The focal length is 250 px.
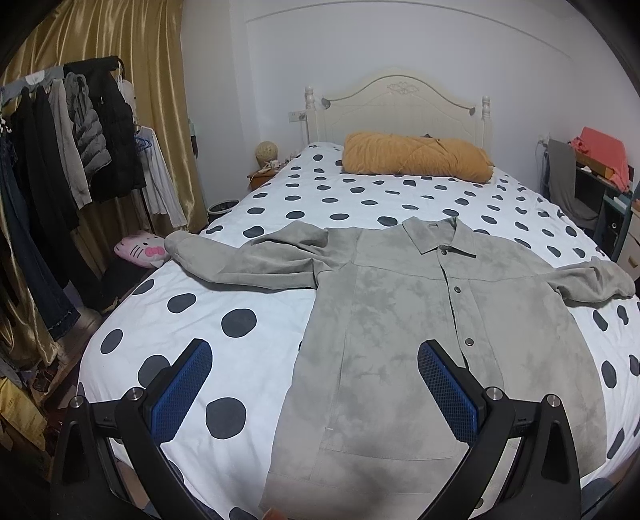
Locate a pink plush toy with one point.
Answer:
[140,250]

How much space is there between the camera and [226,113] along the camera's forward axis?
1580 millimetres

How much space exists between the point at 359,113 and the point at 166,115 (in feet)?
4.882

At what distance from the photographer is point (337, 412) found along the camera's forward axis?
24.9 cm

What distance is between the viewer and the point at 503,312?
34.3 cm

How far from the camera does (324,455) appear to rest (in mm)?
204

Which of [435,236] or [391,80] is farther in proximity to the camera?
[391,80]

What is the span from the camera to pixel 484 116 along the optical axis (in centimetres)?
133.1

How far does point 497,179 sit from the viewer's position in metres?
1.064

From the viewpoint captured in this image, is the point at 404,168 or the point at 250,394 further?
the point at 404,168

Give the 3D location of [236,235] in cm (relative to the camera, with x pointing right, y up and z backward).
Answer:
(-22.2, 9.2, -65.8)

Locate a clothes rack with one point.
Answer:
(72, 160)

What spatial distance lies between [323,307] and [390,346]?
120 millimetres

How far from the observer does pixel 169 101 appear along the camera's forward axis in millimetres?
1297

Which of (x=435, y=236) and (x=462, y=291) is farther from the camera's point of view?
(x=435, y=236)

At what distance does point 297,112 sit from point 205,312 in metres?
1.913

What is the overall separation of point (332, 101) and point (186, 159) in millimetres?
1239

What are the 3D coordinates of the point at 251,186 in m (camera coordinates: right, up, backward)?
(-0.511, 0.653, -1.831)

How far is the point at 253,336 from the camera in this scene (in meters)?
0.367
